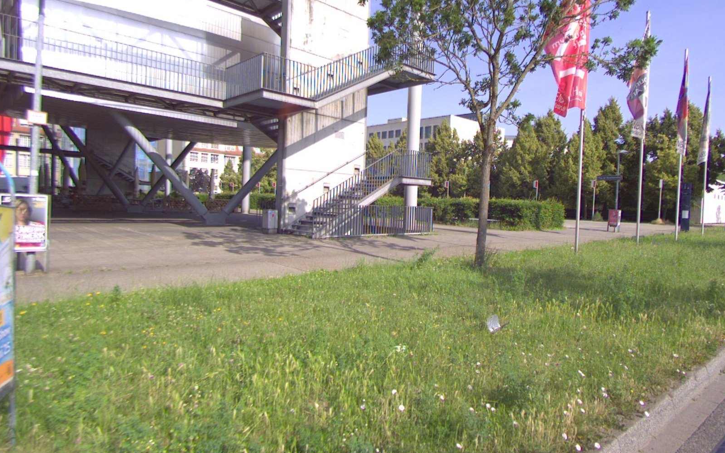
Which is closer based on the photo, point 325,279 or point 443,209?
point 325,279

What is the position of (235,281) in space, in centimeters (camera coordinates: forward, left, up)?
(696, 191, -80)

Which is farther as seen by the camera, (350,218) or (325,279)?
(350,218)

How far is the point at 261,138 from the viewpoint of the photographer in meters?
21.1

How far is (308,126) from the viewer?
1647 centimetres

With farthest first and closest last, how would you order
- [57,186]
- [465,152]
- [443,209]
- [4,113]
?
[465,152], [57,186], [443,209], [4,113]

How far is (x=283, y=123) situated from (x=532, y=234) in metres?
12.5

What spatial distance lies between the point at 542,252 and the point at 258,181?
12811 millimetres

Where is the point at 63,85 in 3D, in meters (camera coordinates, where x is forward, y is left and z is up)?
(13.43, 8.70, 3.98)

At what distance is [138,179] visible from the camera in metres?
40.7

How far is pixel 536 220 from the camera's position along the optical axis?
77.0 feet

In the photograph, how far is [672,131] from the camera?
44.6 m

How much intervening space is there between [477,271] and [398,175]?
924 cm

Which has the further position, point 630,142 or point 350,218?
point 630,142

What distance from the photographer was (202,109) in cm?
1534

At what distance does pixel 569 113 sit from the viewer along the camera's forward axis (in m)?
11.2

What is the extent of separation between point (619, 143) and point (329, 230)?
47730mm

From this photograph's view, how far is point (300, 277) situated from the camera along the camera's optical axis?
7.44 meters

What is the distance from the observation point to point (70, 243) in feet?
38.2

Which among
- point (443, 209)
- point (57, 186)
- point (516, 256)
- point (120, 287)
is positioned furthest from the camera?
point (57, 186)

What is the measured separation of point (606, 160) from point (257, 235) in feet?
145

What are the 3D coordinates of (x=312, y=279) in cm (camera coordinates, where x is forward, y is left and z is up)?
(713, 79, -79)

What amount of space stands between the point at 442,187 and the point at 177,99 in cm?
5308
